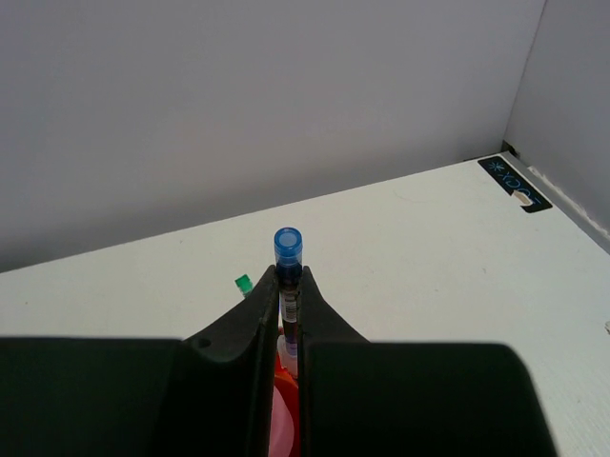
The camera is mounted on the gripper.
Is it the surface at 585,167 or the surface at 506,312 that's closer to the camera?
surface at 506,312
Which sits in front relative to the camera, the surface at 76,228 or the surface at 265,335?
surface at 265,335
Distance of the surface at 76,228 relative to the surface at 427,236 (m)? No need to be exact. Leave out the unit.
0.44
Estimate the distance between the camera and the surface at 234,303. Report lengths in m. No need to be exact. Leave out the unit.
0.39
